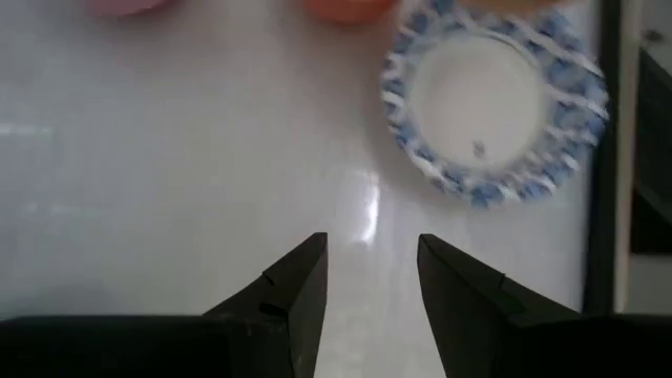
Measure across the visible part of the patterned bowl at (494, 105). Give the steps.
Physical span ≈ 19.8 cm
Opposite edges: (382, 96), (607, 116)
Span in pixels = √((607 − 382)² + (116 − 96)²) = 226 px
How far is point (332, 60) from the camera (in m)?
0.34
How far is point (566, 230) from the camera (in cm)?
34.7
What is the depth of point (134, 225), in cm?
30.2
